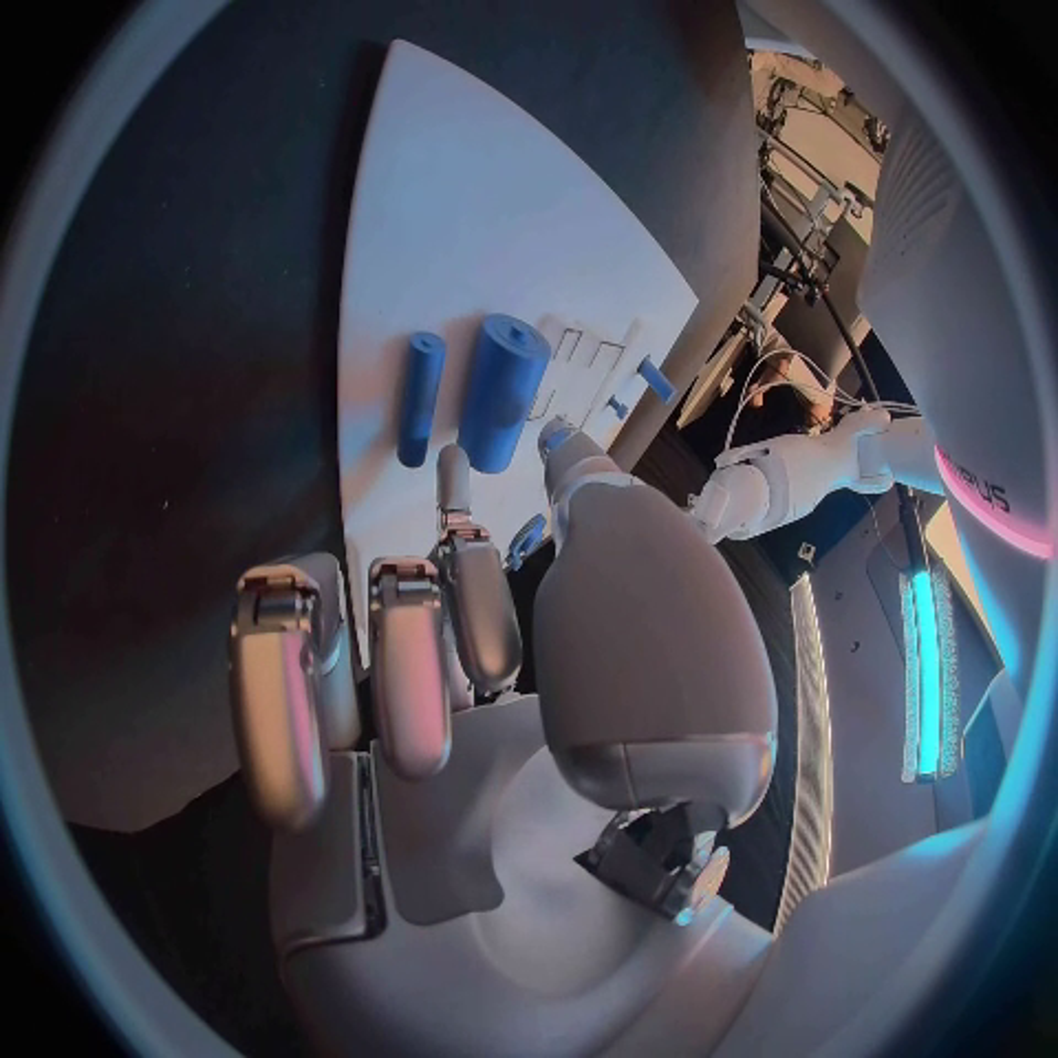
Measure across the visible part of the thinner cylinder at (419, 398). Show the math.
Actual size ≈ 5.0 cm
Edge pixels: (410, 466), (429, 333)
Size in the image = √((429 - 410)² + (466 - 333)²) = 134 px
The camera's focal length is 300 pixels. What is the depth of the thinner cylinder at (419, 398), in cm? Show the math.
Depth = focal length × actual size / size in the image = 300 × 5.0 / 134 = 11.2 cm
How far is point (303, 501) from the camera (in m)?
0.116
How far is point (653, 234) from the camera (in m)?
0.153
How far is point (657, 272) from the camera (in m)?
0.187
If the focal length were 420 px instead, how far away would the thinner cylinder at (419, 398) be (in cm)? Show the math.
Depth = focal length × actual size / size in the image = 420 × 5.0 / 134 = 15.7 cm
